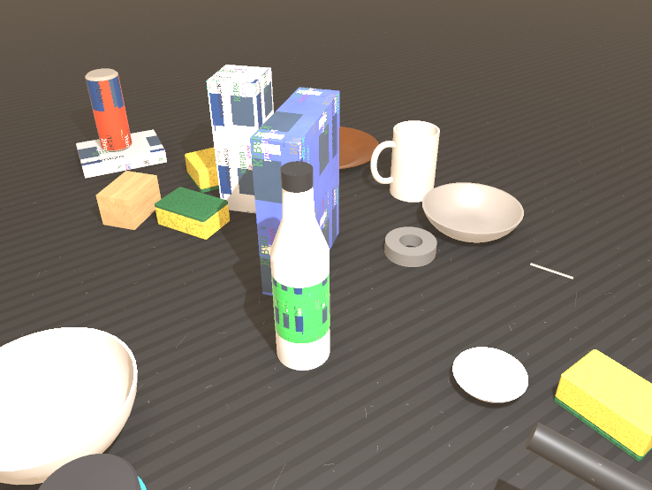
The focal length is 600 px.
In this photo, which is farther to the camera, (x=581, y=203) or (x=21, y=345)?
(x=581, y=203)

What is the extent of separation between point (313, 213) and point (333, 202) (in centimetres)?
25.0

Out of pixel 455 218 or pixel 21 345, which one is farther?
pixel 455 218

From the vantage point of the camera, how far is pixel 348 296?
760 millimetres

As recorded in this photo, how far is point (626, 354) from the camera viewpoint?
67.5cm

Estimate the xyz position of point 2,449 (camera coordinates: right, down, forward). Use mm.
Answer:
(-304, 192, 562)

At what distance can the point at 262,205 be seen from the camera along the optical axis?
2.252 feet

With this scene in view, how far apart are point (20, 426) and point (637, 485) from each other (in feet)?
1.779

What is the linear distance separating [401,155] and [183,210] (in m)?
0.337

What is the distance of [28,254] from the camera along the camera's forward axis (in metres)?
0.840

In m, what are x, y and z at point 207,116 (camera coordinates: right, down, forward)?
(-0.248, -0.268, 1.245)

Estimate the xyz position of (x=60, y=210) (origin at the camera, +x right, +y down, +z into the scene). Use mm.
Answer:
(-417, -55, 938)

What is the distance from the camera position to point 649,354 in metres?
0.675

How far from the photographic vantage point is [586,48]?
161.5cm

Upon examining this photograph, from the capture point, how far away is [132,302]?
75.3 centimetres

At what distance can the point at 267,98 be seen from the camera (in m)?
0.862

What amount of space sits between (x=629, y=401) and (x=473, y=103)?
85.3cm

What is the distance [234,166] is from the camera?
88.6 centimetres

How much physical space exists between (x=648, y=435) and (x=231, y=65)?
0.690m

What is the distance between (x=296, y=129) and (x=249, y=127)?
20.5 cm

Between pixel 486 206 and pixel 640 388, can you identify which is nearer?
pixel 640 388
